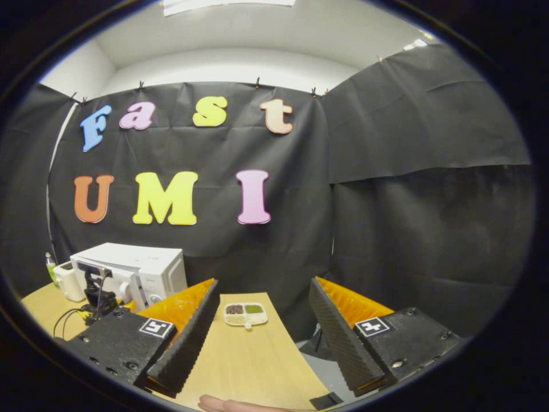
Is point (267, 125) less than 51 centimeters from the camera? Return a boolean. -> False
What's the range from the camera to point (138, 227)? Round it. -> 77 centimeters.
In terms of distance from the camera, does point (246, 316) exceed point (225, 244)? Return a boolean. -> False
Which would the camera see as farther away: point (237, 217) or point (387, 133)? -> Point (237, 217).
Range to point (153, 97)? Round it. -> 77 centimeters.
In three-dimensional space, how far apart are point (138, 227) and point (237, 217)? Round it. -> 54 centimeters.
